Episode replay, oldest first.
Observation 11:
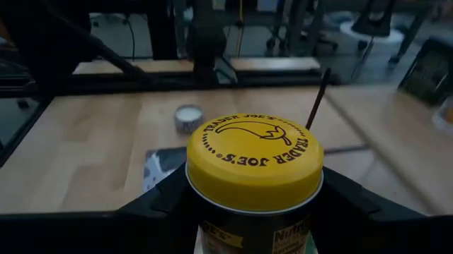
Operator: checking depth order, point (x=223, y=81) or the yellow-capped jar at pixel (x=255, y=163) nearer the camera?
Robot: the yellow-capped jar at pixel (x=255, y=163)
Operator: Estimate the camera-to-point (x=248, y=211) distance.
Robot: 68 millimetres
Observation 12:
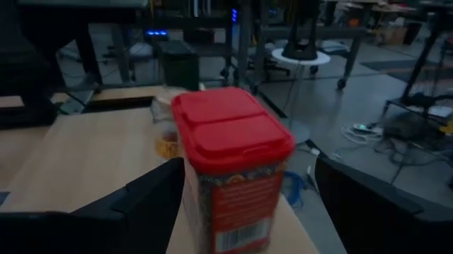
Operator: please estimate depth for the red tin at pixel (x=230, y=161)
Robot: 87 millimetres
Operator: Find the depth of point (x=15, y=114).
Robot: 503 millimetres
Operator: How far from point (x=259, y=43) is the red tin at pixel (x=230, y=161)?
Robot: 2334 millimetres
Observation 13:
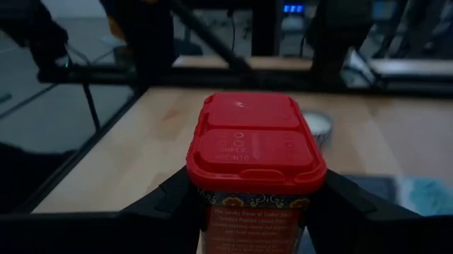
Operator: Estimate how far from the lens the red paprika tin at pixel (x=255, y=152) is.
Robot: 75 millimetres
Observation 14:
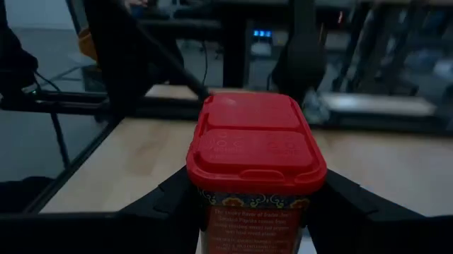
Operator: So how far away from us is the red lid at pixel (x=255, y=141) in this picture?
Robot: 78 millimetres
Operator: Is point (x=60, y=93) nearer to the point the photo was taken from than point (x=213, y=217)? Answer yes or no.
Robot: no
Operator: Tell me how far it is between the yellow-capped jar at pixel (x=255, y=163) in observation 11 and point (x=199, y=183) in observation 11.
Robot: 19 millimetres
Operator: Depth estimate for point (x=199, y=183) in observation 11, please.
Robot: 74 millimetres
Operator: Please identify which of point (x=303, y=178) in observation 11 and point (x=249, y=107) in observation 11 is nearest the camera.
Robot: point (x=303, y=178) in observation 11
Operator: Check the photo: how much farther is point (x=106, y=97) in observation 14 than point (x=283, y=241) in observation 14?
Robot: 446 millimetres
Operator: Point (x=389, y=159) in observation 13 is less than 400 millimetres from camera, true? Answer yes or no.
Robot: yes
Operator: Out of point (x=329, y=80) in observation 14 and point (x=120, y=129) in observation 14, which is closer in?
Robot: point (x=120, y=129) in observation 14
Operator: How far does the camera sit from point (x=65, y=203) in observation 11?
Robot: 334 millimetres
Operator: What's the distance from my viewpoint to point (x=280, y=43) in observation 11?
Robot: 2865 millimetres
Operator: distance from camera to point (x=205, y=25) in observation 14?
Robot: 804 millimetres
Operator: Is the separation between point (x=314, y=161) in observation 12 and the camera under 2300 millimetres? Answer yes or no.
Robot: yes
